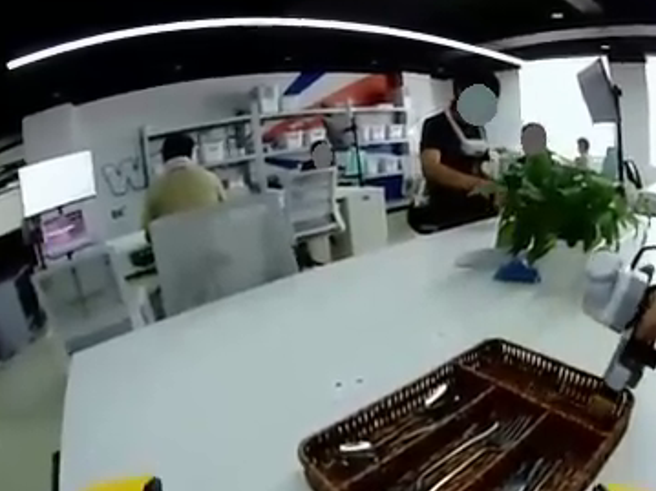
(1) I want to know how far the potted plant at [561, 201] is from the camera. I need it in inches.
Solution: 27.4 in
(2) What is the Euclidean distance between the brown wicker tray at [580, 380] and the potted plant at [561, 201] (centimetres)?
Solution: 42.6 cm
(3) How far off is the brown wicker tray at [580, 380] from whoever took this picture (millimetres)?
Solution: 409 mm
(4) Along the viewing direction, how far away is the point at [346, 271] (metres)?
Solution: 1.136 m
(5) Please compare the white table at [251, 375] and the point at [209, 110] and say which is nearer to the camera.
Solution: the white table at [251, 375]
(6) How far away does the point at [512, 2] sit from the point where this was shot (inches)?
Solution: 135.3 in
